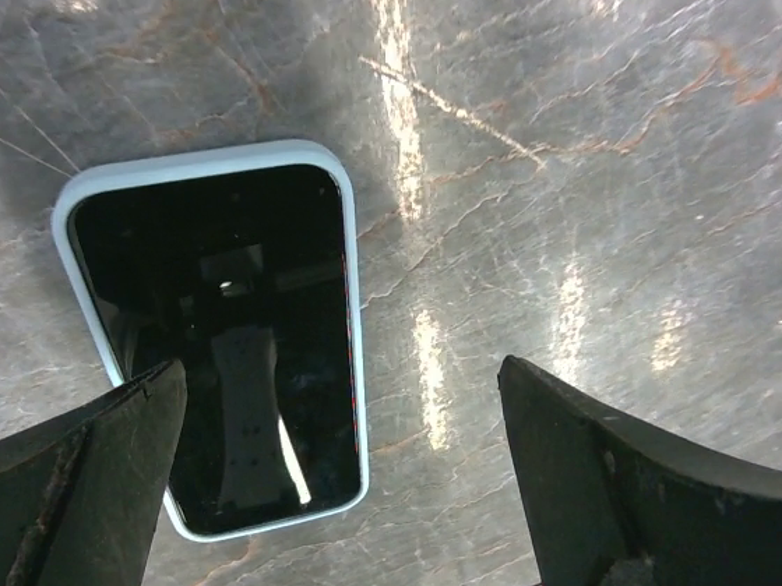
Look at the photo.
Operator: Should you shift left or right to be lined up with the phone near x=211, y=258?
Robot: left
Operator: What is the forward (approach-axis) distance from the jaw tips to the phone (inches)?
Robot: around 0.8 in
